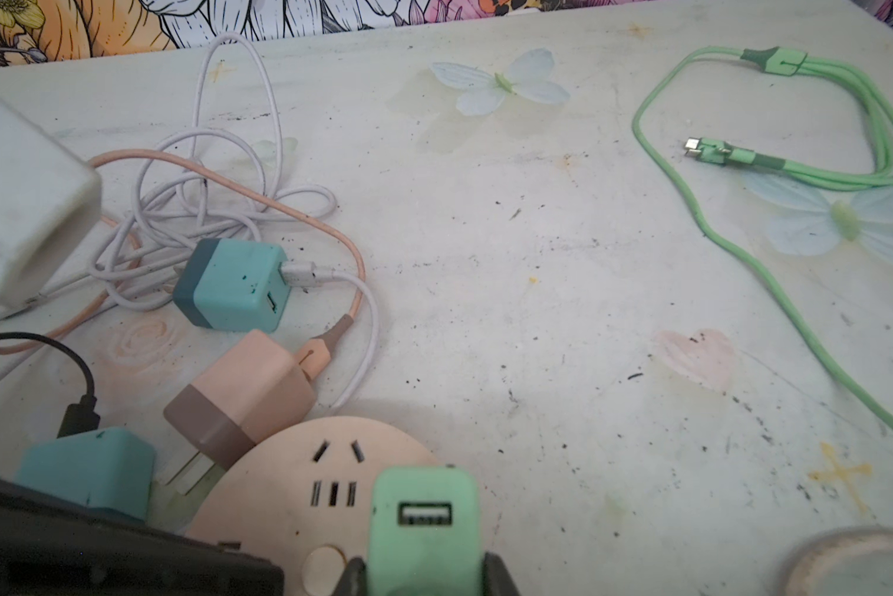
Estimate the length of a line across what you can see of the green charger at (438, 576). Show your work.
Real span ~ 2.5 cm
Edges: (366, 576), (482, 576)
Apparent span = 482 - 366 = 116 px
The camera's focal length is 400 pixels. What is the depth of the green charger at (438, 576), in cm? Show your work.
Depth = focal length * real span / apparent span = 400 * 2.5 / 116 = 8.6 cm
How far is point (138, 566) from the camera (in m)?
0.087
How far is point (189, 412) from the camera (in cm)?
14.4
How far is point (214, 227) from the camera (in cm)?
24.6
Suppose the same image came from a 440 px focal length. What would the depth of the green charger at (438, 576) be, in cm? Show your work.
Depth = focal length * real span / apparent span = 440 * 2.5 / 116 = 9.5 cm
